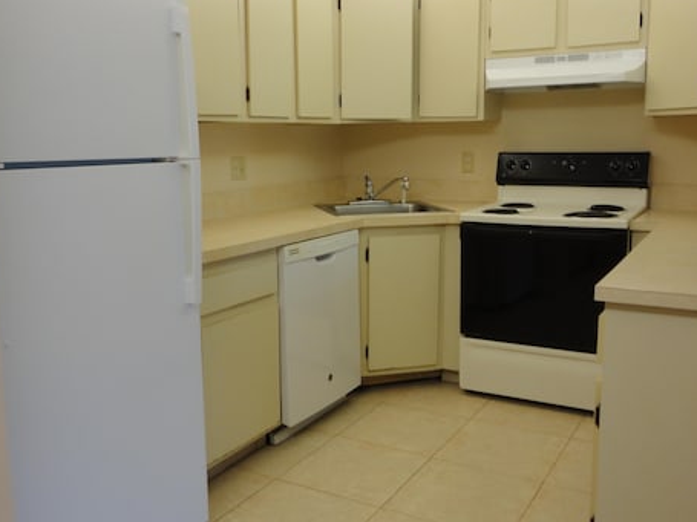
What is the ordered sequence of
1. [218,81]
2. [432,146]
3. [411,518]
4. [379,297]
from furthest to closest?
[432,146]
[379,297]
[218,81]
[411,518]

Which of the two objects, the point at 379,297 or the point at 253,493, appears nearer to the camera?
the point at 253,493

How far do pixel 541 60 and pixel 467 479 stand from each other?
1.89 meters

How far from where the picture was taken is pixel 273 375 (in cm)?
264

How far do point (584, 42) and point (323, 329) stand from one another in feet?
5.70

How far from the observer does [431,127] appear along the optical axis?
3.79 metres

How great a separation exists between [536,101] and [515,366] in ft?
4.46

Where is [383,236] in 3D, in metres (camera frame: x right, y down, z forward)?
(0.16, -0.11, 3.18)

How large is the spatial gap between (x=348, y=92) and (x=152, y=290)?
1825 millimetres

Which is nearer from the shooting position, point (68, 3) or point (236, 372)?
point (68, 3)

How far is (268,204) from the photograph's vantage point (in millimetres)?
3432

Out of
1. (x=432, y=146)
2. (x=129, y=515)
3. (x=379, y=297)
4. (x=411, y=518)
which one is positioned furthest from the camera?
(x=432, y=146)

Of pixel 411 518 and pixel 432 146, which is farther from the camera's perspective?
pixel 432 146

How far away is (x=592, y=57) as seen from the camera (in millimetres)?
3049

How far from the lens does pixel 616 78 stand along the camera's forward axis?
296cm

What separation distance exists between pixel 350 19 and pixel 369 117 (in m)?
0.47

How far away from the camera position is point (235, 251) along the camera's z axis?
234 centimetres

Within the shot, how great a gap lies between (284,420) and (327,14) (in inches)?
73.4

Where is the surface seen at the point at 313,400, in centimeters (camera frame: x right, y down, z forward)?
(-15, 58, 286)

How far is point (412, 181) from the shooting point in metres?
3.89

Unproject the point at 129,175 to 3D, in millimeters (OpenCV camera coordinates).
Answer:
(-553, -217, 1733)

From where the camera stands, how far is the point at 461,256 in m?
3.17

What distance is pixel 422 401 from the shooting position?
10.6ft
